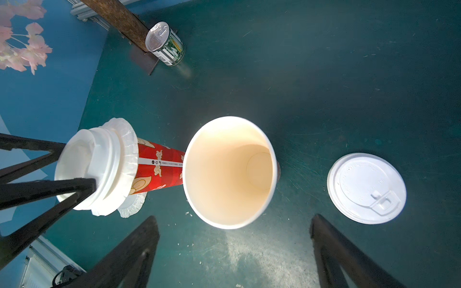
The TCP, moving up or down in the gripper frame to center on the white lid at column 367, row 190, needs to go 7.5 centimeters down.
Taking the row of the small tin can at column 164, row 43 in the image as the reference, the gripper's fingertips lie below it.
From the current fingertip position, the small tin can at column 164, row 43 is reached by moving 16.0 centimeters left, 9.9 centimeters up and 36.7 centimeters forward.
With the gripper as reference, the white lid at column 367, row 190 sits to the right.
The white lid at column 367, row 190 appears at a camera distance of 22.3 centimeters.
